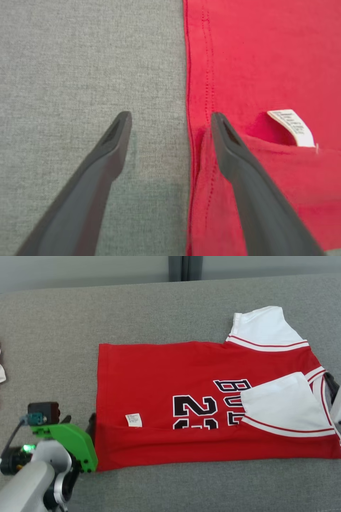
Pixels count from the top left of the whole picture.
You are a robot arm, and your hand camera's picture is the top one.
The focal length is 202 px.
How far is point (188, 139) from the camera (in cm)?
13.5
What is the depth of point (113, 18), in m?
0.156
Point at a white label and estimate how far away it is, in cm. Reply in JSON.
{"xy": [291, 128], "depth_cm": 13.7}
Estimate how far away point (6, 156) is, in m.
0.121
